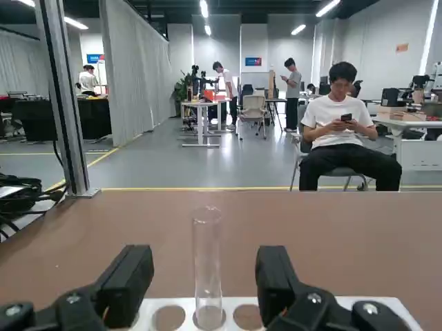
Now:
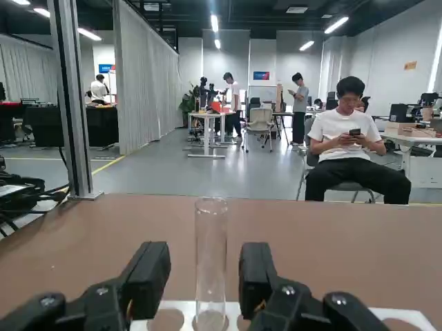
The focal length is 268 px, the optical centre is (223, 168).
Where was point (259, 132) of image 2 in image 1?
[252, 119]
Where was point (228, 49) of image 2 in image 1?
[218, 35]
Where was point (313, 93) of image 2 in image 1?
[305, 78]
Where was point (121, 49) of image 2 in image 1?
[109, 38]
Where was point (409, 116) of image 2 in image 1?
[401, 100]
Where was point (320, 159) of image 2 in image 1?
[313, 146]
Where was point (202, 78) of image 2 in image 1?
[194, 66]
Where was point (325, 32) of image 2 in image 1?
[317, 15]
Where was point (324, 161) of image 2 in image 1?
[317, 148]
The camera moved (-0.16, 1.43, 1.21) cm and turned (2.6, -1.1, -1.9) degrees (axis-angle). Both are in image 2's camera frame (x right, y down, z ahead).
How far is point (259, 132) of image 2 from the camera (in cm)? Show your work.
Same point in image 1: (252, 119)
Lens distortion: small
Without the rotation = (252, 119) rotated by (-2.6, 1.1, 1.9) degrees = (258, 132)
Shift in x = 258 − 259 = -1 px, too small to triangulate
Depth ≈ 503.6 cm
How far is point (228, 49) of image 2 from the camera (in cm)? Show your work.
Same point in image 1: (218, 35)
Lens distortion: small
Without the rotation = (218, 35) rotated by (-2.6, 1.1, 1.9) degrees = (227, 50)
Shift in x = 227 − 228 = -1 px, too small to triangulate
Depth ≈ 649.3 cm
